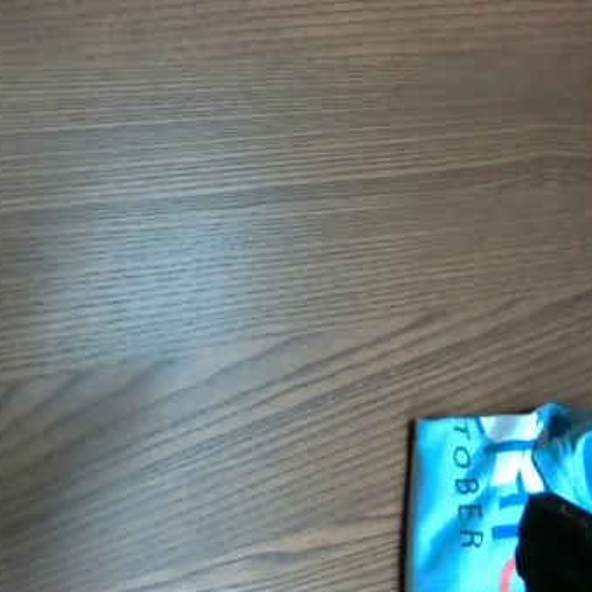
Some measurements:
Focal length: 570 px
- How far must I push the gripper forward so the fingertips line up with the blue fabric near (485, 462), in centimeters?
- 21 cm.
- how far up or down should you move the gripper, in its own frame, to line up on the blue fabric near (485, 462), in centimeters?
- Down 17 cm.
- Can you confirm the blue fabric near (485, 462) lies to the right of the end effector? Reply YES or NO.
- YES.
